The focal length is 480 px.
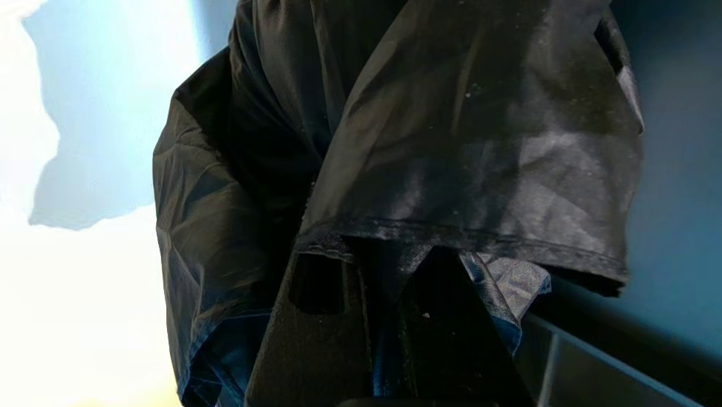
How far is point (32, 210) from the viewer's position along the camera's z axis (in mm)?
296

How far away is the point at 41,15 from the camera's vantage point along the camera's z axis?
10.31 inches

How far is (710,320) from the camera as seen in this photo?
17.55 inches

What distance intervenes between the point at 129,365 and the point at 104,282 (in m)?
0.08

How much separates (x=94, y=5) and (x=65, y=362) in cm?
26.5

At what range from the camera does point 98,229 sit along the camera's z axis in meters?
0.33

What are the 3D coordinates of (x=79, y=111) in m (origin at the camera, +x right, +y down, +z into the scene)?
(-0.186, -0.061, 0.293)

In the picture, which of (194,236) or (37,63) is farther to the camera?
(37,63)

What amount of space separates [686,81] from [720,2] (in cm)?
6.0

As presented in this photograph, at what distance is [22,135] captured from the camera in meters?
0.28

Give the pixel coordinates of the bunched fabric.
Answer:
(472, 116)

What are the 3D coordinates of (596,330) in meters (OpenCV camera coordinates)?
(0.243, 0.132, 0.516)

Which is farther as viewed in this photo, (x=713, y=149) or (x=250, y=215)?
(x=713, y=149)

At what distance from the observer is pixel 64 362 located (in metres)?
0.35

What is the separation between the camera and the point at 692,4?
37.8cm

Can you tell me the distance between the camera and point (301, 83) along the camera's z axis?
0.14 meters

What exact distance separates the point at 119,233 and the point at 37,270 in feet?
0.19
